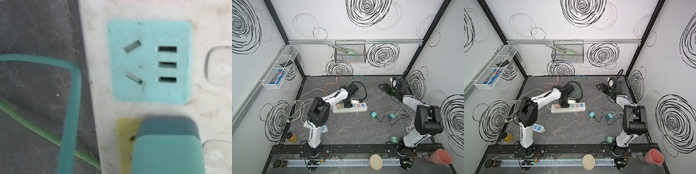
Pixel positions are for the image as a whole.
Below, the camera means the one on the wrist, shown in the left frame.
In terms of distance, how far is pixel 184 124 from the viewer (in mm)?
96

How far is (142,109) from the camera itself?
108 mm

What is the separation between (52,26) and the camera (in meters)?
0.139

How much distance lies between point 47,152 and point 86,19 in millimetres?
112

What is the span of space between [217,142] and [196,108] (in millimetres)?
19

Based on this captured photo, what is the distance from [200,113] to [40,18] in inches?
3.81

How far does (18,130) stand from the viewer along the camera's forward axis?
0.592 ft

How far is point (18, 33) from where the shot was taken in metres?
0.148

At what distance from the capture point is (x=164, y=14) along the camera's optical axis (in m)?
0.087

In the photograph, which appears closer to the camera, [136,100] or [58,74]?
[136,100]

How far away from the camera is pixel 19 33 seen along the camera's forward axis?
14.7 centimetres

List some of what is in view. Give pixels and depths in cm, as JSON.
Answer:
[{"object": "yellow socket", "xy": [124, 147], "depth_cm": 12.0}, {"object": "teal plug", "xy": [168, 172], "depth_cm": 7.8}, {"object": "empty blue socket", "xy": [149, 62], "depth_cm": 9.7}]

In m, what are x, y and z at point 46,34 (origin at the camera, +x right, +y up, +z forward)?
(-0.036, 0.028, 0.142)

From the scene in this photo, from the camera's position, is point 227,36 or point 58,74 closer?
point 227,36

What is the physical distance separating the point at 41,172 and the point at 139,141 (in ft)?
0.403

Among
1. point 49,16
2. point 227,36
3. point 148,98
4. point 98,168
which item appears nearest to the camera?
point 227,36

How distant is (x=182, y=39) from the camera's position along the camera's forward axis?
0.088 meters

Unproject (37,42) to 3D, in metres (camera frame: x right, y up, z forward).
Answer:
(-0.042, 0.024, 0.146)
